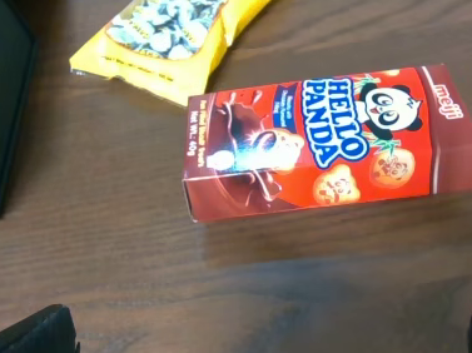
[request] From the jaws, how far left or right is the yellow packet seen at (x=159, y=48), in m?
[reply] Estimate: 0.074 m left.
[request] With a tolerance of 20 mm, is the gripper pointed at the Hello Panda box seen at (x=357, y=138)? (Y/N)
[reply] N
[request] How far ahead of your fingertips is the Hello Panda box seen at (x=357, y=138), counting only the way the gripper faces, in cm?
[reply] Estimated 11.2 cm.
